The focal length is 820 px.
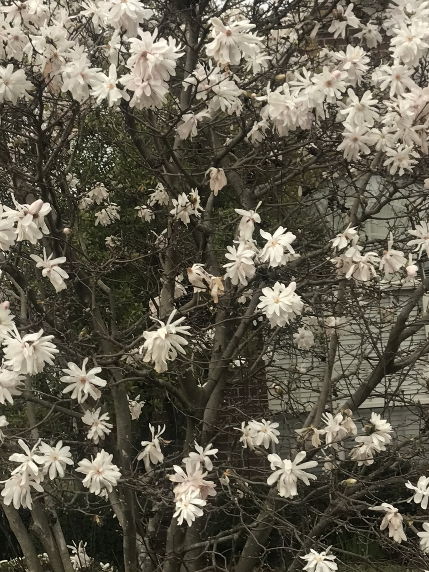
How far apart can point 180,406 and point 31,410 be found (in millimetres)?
1149

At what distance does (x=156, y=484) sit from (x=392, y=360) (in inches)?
49.1

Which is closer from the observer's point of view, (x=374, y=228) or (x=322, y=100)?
(x=322, y=100)

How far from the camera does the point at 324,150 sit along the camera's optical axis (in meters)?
3.73

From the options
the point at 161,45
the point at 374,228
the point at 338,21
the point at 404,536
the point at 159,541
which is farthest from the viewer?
the point at 374,228

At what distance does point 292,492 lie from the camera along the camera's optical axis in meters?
3.09

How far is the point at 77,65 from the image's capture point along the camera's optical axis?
2.97 metres

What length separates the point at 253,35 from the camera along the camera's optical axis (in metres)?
3.09

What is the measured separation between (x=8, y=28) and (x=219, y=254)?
8.98 ft

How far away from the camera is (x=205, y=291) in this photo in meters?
3.46

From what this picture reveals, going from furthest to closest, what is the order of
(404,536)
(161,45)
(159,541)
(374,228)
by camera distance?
1. (374,228)
2. (159,541)
3. (404,536)
4. (161,45)

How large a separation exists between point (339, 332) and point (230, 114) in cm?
138

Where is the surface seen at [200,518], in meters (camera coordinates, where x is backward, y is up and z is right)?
(-4.63, -1.29, -0.08)

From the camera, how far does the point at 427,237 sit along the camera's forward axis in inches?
141

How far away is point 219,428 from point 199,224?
3.13 ft

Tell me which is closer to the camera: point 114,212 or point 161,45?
point 161,45

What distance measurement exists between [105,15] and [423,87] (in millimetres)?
1442

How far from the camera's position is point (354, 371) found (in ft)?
14.6

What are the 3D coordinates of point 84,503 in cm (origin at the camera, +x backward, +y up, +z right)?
(-660, -173, -103)

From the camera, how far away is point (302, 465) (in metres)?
3.14

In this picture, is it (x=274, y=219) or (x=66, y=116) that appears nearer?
(x=66, y=116)

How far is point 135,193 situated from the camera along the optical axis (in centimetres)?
548

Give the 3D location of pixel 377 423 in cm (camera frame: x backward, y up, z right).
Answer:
(-351, -57, 68)
